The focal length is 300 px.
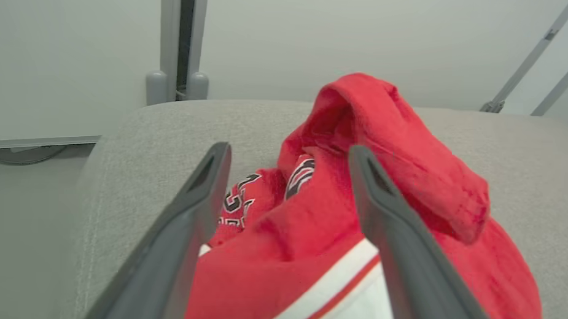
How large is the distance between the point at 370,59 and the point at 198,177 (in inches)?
28.14

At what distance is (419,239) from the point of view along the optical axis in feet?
0.233

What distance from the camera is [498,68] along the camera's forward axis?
2.941 feet

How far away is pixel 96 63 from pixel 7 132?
0.229 metres

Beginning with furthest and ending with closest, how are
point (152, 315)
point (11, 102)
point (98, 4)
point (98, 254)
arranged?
1. point (11, 102)
2. point (98, 4)
3. point (98, 254)
4. point (152, 315)

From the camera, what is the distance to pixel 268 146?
317mm

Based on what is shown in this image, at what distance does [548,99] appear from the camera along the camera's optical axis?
35.02 inches

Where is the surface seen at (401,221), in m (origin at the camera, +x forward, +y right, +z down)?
(0.076, 0.029, 0.016)

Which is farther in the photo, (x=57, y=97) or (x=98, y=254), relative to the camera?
(x=57, y=97)

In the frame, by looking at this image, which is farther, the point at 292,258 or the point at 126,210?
the point at 126,210

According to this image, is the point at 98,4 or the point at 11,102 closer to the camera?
the point at 98,4

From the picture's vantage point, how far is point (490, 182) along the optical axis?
1.172ft

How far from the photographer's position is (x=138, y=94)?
0.600 m

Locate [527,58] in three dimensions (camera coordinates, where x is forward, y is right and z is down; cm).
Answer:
(89.9, 78.0, -32.2)

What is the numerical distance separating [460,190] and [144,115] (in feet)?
1.055

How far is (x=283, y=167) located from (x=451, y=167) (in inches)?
4.70

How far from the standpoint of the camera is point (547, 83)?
886mm

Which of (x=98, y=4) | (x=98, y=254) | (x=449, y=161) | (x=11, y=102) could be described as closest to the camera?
(x=449, y=161)

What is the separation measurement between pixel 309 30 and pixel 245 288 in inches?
22.98

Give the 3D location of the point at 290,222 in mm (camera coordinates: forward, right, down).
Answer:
(153, 3, 31)

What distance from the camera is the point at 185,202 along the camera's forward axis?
0.267 ft

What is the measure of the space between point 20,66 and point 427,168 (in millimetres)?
630

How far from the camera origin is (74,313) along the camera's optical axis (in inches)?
7.81
